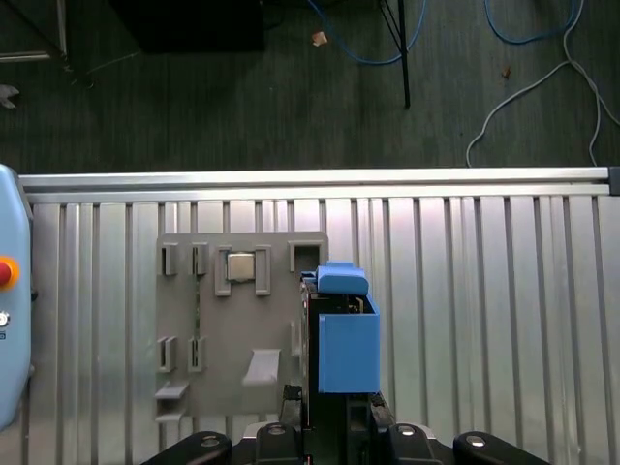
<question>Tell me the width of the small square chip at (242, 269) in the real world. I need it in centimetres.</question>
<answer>3.1 centimetres</answer>
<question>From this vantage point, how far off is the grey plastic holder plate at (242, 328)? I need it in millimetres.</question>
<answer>454 millimetres</answer>
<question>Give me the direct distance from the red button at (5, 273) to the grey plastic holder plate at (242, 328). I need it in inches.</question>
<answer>10.3 inches</answer>
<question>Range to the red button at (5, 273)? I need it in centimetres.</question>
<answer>40.5 centimetres</answer>
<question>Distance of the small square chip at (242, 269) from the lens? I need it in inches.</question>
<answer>17.7 inches</answer>
